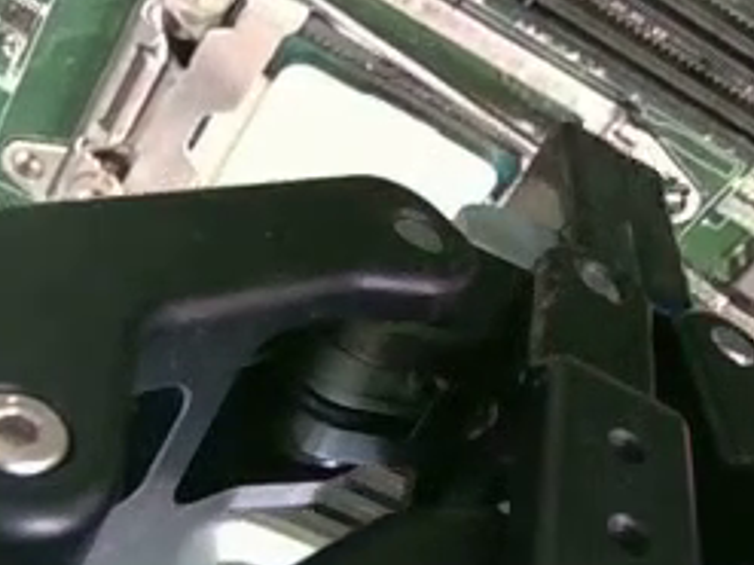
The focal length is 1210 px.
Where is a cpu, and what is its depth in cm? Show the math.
Pixel: (373, 135)
Edges: (220, 119), (477, 153)
Size in the image = sqrt((477 - 220)**2 + (153 - 119)**2) = 259 px
Physical size ~ 4.1 cm
Depth = focal length * physical size / size in the image = 1210 * 4.1 / 259 = 19.2 cm
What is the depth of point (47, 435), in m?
0.072
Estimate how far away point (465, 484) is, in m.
0.102
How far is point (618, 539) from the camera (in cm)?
8.4
